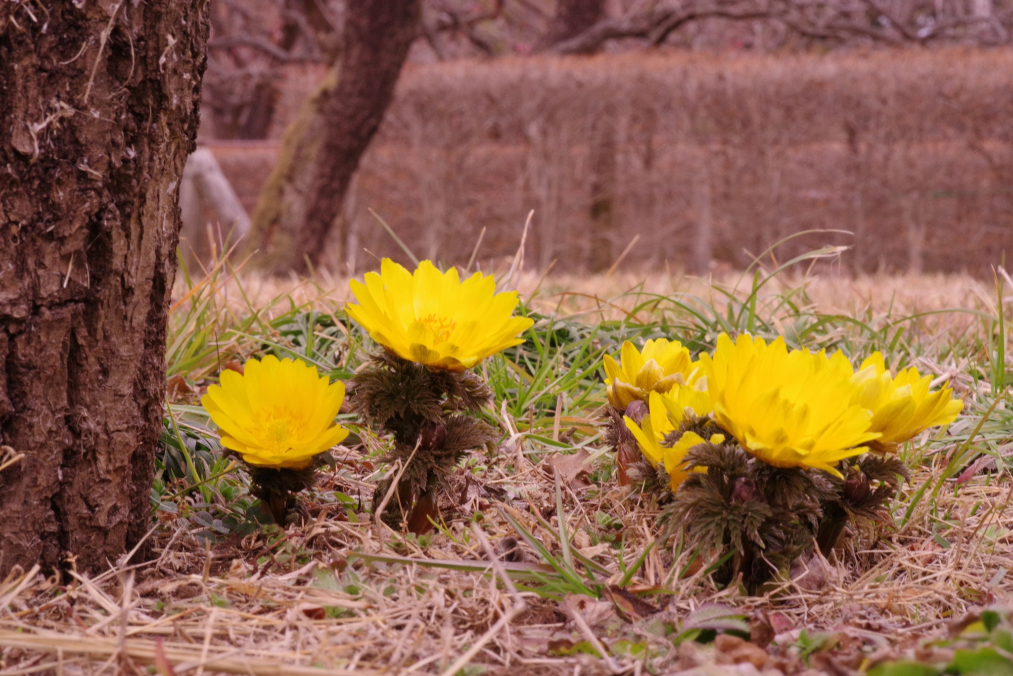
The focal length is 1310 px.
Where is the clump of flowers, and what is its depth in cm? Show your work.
Pixel: (779, 447)
Opposite edges: (621, 468), (961, 407)
Span in pixels = sqrt((961 - 621)^2 + (468 - 407)^2) = 345 px
Actual span: about 8.5 cm
Distance from the camera = focal length * actual span / span in pixels = 1310 * 8.5 / 345 = 32.3 cm
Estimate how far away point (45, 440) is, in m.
0.321
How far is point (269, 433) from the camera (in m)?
0.340
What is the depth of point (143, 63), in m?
0.320
